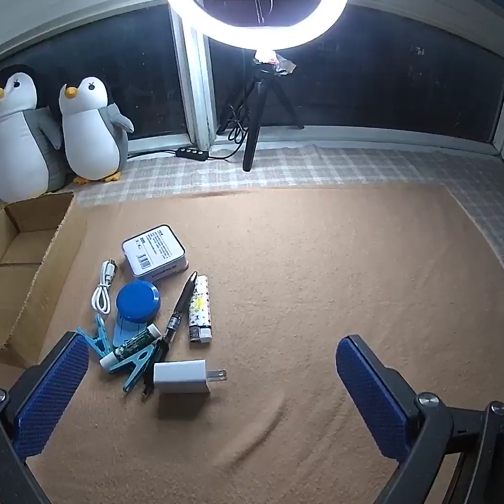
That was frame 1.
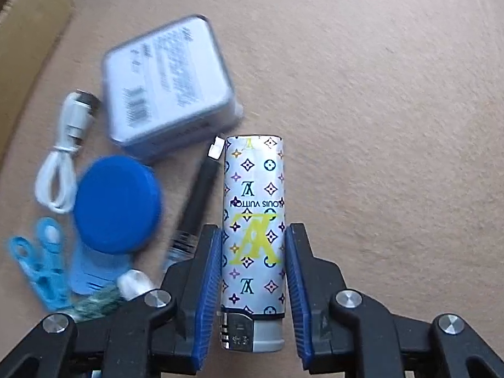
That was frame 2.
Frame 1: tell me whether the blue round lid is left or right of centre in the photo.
left
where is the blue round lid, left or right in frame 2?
left
